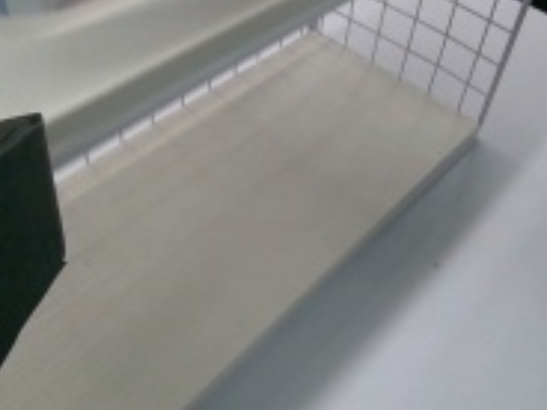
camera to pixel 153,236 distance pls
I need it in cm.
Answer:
I'd estimate 35.8 cm.
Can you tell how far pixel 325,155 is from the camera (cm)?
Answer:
It's 40.7 cm away.
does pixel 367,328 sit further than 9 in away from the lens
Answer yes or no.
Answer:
yes
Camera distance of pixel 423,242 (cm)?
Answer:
I'd say 38.7 cm.
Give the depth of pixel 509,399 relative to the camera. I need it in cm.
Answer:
About 32.6 cm from the camera.
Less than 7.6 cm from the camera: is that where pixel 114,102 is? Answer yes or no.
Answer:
no
